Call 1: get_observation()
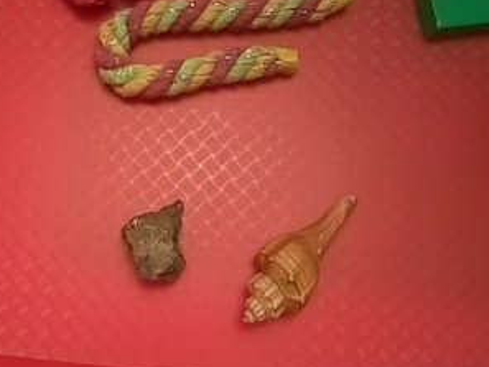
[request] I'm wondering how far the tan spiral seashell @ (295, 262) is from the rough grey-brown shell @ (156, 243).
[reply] 67 millimetres
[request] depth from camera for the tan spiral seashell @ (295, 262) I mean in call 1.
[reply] 267 millimetres
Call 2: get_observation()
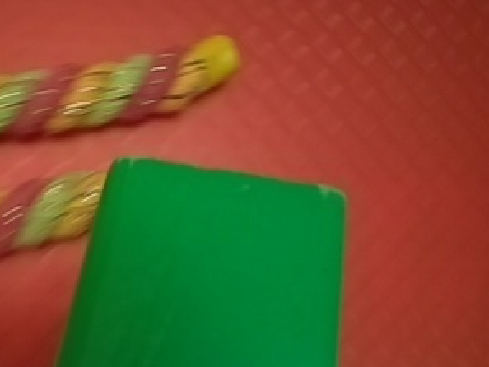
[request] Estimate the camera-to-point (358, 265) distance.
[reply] 174 millimetres
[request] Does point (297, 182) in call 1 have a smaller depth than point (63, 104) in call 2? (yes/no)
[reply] no
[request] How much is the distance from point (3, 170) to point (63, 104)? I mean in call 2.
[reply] 25 millimetres
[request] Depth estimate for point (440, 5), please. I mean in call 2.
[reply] 195 millimetres
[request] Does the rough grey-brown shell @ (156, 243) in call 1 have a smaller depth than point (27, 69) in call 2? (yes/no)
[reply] no
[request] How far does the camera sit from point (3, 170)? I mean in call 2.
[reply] 143 millimetres
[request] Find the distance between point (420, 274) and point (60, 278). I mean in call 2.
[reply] 112 millimetres
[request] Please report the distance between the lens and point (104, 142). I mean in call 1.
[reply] 282 millimetres
